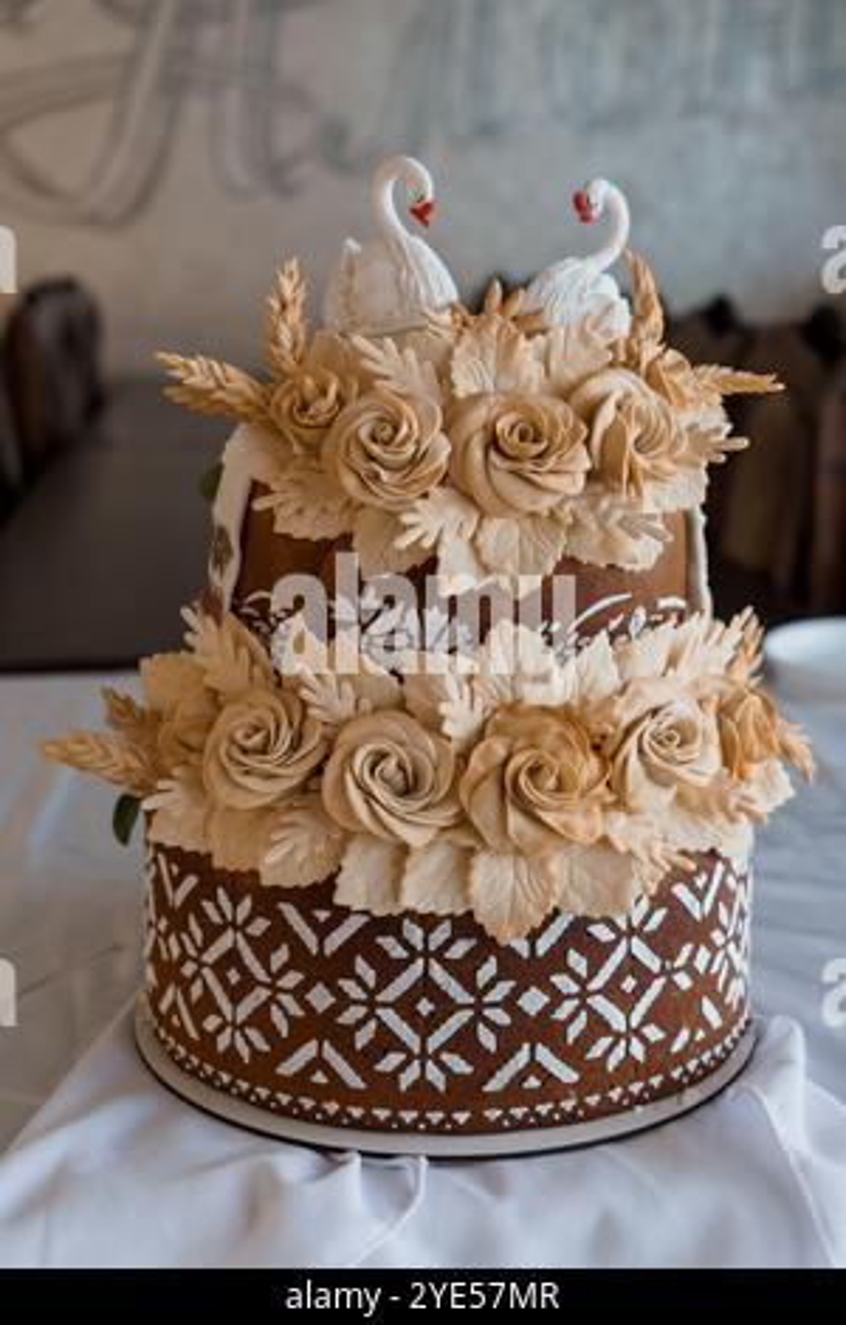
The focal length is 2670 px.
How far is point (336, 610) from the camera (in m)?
1.162
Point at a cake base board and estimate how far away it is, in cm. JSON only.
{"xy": [435, 1143], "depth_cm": 116.8}
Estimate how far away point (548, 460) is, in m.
1.139
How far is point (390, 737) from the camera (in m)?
1.142
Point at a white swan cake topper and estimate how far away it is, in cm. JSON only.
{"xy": [390, 260], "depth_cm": 119.0}
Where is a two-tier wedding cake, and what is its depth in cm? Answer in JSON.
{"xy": [455, 717], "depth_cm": 113.8}
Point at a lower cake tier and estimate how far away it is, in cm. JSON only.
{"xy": [441, 1005], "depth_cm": 115.8}
